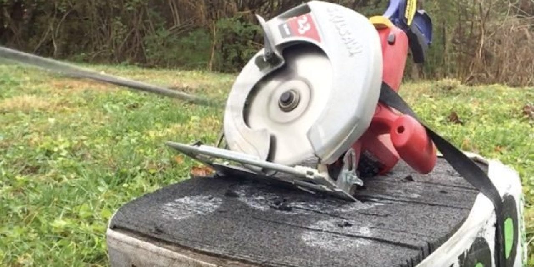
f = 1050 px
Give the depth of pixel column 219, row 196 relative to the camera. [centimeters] Depth: 150 cm.
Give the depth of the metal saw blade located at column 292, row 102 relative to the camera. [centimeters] Depth: 148 cm.
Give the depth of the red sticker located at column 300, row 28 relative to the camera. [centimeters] Depth: 151 cm.
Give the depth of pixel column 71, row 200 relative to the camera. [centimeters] Depth: 189 cm.
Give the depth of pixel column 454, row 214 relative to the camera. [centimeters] Depth: 141 cm.
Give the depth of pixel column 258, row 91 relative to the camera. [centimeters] Depth: 154 cm.
